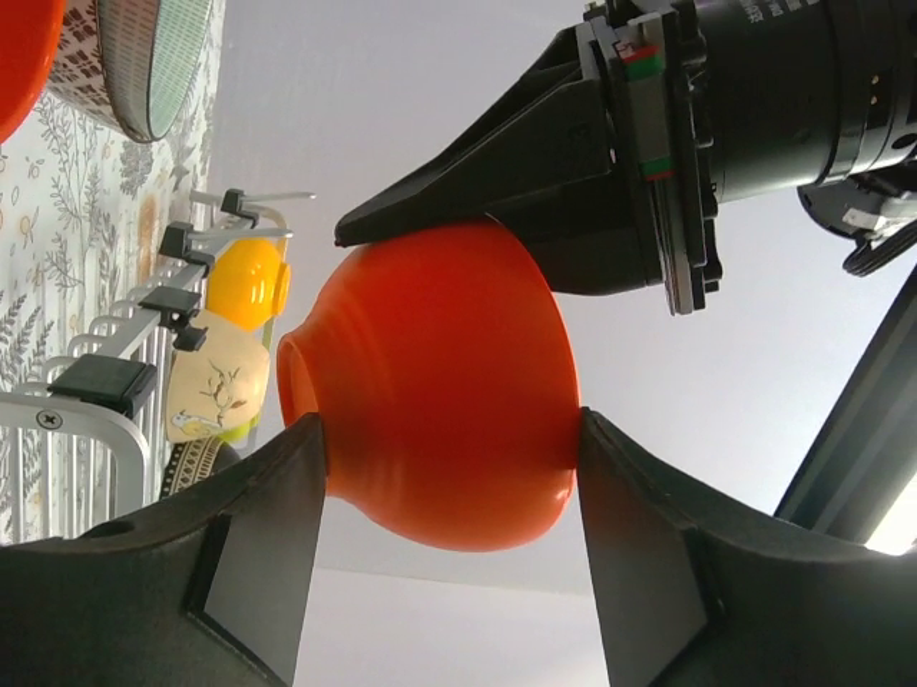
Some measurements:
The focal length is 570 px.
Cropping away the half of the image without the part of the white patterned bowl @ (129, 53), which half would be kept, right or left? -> Left.
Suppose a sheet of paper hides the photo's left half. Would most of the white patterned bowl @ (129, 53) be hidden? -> Yes.
